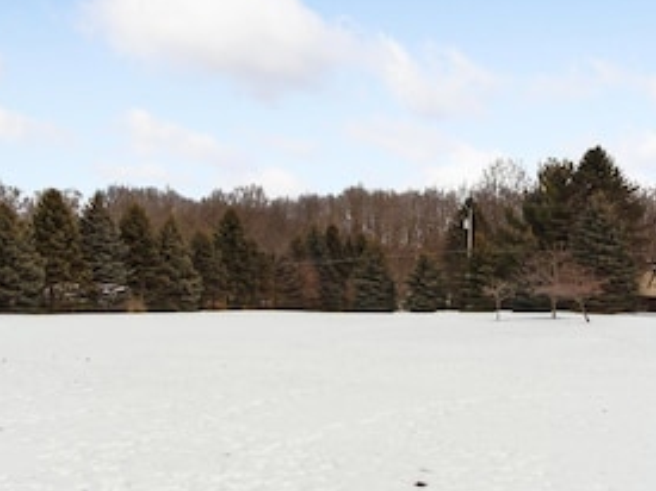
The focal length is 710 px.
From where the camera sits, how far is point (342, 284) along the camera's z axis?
50.0m

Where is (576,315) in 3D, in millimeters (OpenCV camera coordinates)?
(11212, 3254, 32116)

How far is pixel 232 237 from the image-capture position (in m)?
47.2

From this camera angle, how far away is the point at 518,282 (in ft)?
107

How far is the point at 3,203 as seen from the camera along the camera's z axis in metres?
34.7

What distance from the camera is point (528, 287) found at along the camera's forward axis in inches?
1237

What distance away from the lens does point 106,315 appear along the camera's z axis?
31.1 metres

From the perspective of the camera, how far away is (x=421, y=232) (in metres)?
77.6

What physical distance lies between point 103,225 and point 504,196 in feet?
162

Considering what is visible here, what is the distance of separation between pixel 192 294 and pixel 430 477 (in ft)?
117

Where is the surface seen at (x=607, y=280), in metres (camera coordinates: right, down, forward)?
(14.51, 1.88, 37.07)

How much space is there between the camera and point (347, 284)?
162 ft

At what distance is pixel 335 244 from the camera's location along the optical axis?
5308 centimetres

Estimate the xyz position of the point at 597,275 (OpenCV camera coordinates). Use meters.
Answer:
(14.38, 1.68, 38.05)

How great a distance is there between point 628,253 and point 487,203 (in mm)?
36338
